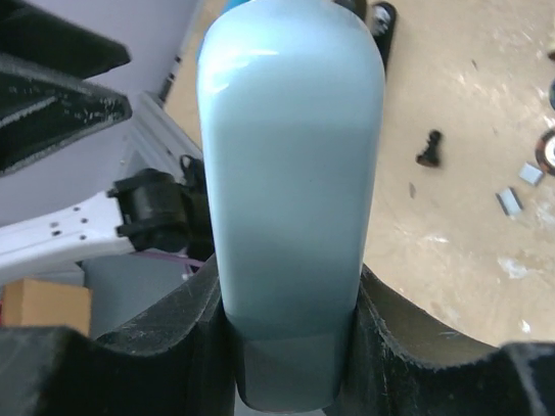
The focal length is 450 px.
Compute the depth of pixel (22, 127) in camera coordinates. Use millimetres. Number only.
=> 226
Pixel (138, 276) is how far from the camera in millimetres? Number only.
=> 747
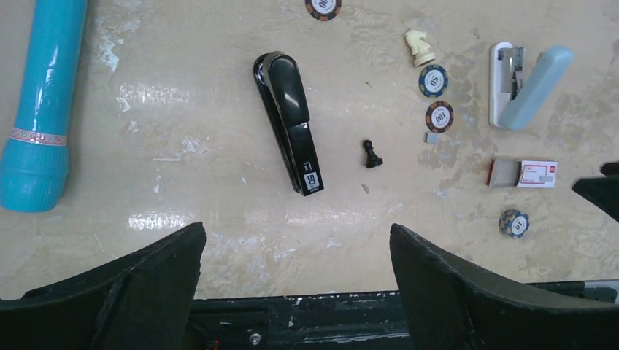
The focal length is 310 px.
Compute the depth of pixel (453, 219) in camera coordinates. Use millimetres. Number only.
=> 434
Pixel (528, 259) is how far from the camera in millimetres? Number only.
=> 489
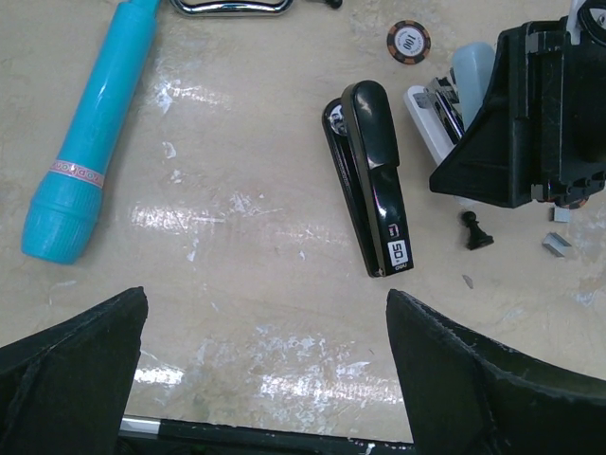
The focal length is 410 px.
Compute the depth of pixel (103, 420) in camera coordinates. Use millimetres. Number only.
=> 109
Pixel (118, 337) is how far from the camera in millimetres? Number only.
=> 118
